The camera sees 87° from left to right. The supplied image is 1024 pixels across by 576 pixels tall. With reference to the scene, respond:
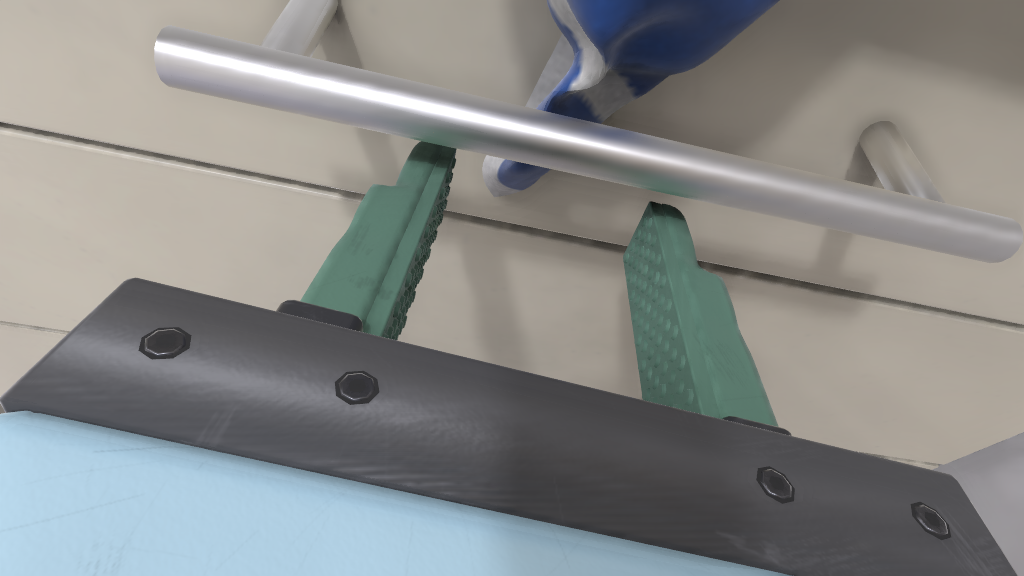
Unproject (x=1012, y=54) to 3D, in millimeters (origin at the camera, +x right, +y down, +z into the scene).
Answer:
(128, -60, 139)

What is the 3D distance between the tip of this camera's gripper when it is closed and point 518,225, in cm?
5.2

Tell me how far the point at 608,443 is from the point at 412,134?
0.263 ft

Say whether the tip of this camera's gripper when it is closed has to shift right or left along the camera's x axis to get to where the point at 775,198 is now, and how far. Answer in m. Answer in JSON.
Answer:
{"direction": "right", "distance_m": 0.051}

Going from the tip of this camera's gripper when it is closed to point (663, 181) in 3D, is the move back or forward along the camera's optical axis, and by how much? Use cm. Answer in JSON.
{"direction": "back", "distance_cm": 2.9}

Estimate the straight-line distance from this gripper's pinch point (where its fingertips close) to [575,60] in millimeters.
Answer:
45

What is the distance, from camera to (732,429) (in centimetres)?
7.0

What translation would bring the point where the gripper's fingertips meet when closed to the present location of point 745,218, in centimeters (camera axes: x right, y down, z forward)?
(7.2, -0.1, 3.7)

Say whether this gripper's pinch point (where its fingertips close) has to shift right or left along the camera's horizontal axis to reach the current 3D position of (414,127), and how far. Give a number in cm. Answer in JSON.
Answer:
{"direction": "left", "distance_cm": 3.0}

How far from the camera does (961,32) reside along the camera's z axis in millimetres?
135

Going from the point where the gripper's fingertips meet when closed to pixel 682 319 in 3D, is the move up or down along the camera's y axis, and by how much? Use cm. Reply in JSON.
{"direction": "down", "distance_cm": 3.0}

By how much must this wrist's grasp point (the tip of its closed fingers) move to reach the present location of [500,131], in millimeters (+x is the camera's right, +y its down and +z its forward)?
(-12, -10, -36)

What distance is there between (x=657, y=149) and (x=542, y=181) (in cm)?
6.5

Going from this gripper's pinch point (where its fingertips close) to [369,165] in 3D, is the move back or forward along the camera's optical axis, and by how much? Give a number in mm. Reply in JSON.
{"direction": "forward", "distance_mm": 28}

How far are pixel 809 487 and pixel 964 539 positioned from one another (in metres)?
0.02

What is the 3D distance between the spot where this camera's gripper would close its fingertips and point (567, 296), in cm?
8.4

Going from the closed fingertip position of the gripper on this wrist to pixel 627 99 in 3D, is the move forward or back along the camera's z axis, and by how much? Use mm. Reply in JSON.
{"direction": "back", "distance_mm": 21}

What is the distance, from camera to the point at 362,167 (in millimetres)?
180

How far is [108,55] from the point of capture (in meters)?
0.15

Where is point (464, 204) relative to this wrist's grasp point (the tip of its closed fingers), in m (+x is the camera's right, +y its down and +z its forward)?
(-0.026, -0.006, 0.040)
